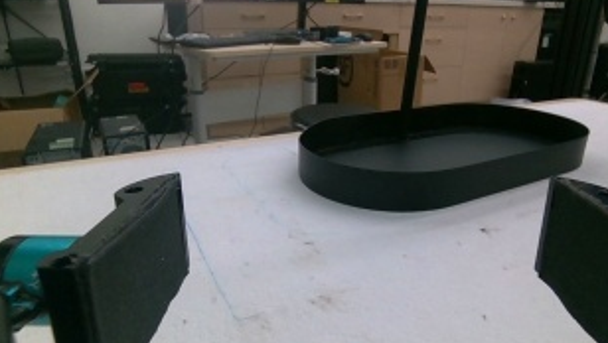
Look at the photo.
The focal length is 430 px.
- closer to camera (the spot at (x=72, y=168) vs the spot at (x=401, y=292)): the spot at (x=401, y=292)
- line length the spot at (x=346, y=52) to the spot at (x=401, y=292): 1.6 meters
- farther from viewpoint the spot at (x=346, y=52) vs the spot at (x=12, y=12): the spot at (x=12, y=12)
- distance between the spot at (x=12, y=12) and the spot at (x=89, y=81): 0.9 meters
